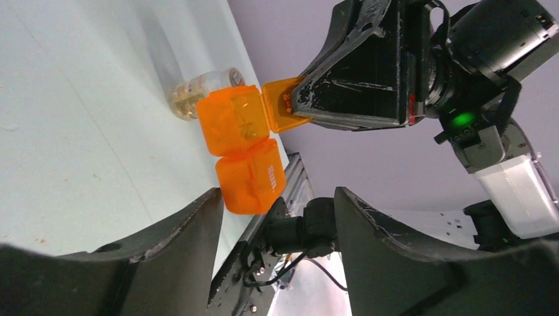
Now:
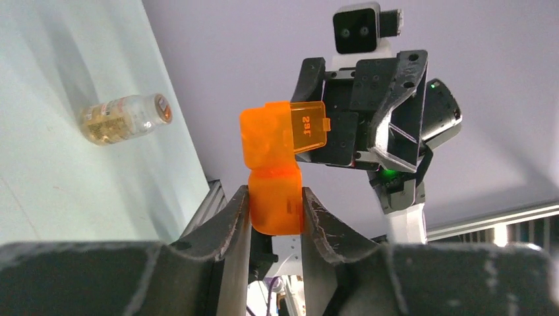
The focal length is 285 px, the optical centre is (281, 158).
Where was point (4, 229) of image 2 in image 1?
[116, 189]
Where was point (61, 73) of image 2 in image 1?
[152, 57]
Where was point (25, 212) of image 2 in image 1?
[130, 177]
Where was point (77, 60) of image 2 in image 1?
[165, 44]
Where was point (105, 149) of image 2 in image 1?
[190, 123]
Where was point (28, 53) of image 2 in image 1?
[126, 42]
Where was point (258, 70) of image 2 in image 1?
hidden
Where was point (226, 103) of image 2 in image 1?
hidden
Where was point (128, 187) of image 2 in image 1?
[211, 159]
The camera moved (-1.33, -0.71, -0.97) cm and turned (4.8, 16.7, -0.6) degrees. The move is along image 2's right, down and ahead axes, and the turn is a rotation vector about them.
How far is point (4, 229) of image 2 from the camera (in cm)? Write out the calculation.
Match in image 1: (116, 189)
Lens distortion: small
With the camera's turn undone = (116, 189) rotated by (-4.8, -16.7, 0.6) degrees = (-27, 223)
Parallax in x = -27 - 4 = -31 px
Pixels from centre = -27 - 281 = -308 px
Depth = (focal length * move right - pixels from centre * move ahead) / parallax = (285 * (-1.33) - (-308) * (-0.97)) / (-31) = (-379.05 - 298.76) / (-31) = -677.81 / (-31) = 21.9 cm
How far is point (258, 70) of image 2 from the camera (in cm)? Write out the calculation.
Match in image 1: hidden, so can't triangulate
Depth ≈ 69.4 cm
